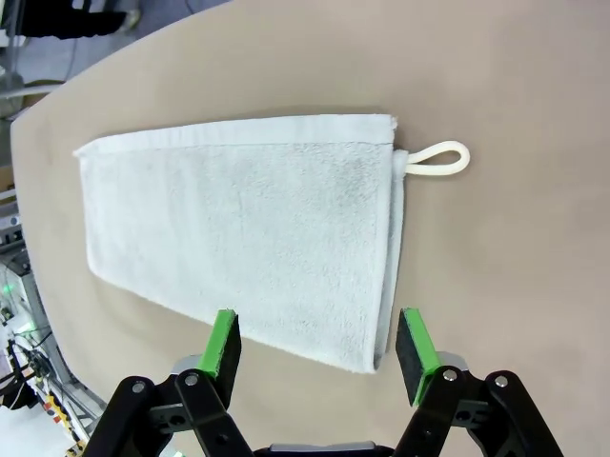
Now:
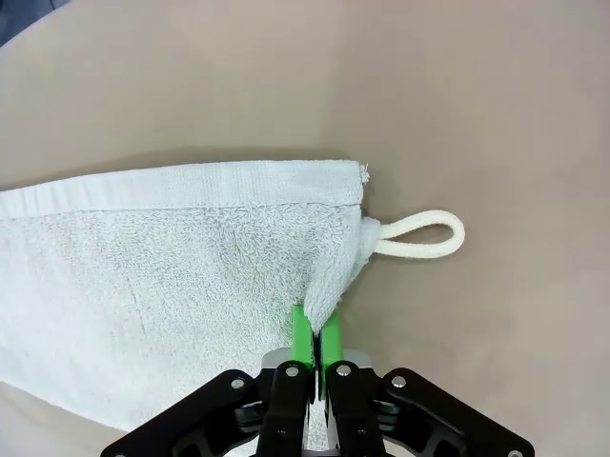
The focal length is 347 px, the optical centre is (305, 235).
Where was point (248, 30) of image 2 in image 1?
[335, 38]
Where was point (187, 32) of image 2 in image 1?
[297, 36]
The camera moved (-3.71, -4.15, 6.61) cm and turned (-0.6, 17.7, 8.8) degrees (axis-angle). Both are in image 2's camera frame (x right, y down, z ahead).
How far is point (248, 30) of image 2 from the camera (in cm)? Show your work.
Same point in image 1: (335, 38)
Lens distortion: too large to triangulate
Depth by eye ≈ 12.3 cm
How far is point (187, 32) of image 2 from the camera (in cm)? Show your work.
Same point in image 1: (297, 36)
Lens distortion: too large to triangulate
Depth by eye ≈ 12.5 cm
